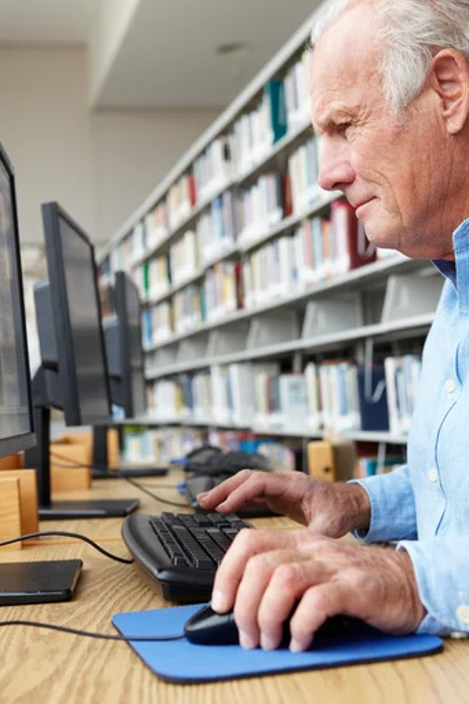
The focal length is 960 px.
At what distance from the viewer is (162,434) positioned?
6.51 meters

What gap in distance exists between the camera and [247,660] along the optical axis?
61cm

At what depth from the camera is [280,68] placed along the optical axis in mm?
3972

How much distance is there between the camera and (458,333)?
3.47 feet

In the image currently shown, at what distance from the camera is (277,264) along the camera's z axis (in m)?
4.21

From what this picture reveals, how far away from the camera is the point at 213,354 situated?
546 cm

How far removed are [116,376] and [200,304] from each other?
3092 mm

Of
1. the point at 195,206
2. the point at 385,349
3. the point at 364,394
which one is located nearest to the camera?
the point at 364,394

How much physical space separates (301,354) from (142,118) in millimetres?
4167

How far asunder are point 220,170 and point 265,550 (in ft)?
14.7

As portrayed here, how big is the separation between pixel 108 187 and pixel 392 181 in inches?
280

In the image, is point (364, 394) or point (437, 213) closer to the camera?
point (437, 213)

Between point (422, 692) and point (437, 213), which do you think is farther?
point (437, 213)

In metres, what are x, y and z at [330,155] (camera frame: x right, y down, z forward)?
(0.12, -0.24, 1.17)

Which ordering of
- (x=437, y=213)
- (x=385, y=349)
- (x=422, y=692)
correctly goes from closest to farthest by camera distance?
1. (x=422, y=692)
2. (x=437, y=213)
3. (x=385, y=349)

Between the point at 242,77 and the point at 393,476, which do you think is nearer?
the point at 393,476

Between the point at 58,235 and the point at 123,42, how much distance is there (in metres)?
5.30

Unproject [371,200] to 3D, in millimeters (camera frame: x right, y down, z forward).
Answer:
(163, -179, 1138)

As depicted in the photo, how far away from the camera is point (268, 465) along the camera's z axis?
6.55ft

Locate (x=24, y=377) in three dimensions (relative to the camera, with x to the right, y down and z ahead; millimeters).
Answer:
(-279, 34, 1271)

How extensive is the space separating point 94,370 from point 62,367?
0.32 meters

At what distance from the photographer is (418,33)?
1.06 m

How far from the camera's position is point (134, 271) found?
7.54 meters
